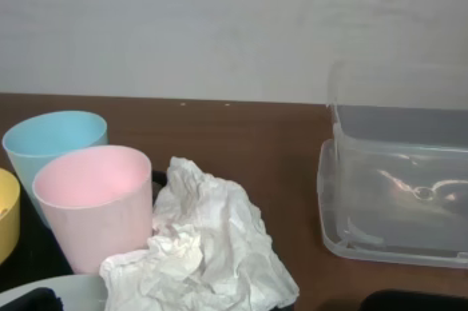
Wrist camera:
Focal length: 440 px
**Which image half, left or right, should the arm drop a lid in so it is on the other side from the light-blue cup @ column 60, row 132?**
Right

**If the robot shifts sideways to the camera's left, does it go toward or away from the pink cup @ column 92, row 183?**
Toward

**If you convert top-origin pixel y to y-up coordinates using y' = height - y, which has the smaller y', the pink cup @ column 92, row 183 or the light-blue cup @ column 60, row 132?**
The pink cup

